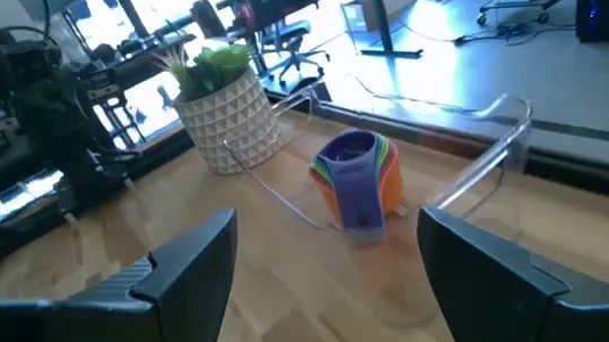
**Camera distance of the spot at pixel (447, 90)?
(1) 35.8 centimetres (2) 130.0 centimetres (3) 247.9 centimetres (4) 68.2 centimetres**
3

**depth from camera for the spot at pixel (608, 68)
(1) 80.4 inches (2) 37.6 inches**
1

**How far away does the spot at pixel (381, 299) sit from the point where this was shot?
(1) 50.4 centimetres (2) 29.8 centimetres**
2

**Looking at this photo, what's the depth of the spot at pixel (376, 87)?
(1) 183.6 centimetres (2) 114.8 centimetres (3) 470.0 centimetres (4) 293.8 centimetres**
4

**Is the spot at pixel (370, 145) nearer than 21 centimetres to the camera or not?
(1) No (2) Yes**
1

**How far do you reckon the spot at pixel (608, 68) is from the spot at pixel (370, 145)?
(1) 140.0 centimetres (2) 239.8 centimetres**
2

